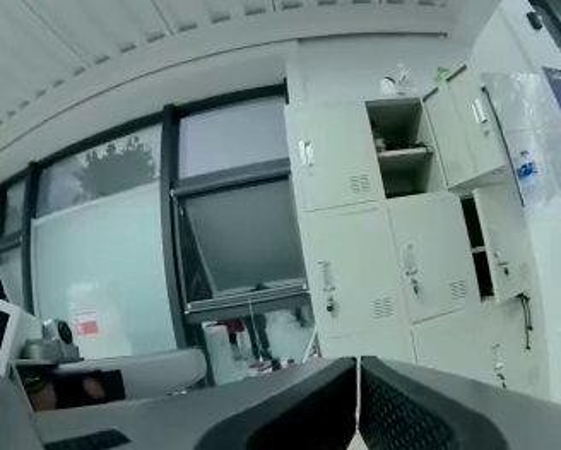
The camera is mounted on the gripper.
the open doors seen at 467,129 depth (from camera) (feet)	2.3
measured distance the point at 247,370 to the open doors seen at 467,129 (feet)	6.1
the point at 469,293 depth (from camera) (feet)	2.4
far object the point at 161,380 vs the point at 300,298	point at 300,298
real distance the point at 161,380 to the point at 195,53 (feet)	6.5
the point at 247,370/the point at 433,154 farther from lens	point at 247,370
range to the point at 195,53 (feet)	5.3
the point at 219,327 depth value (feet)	5.7
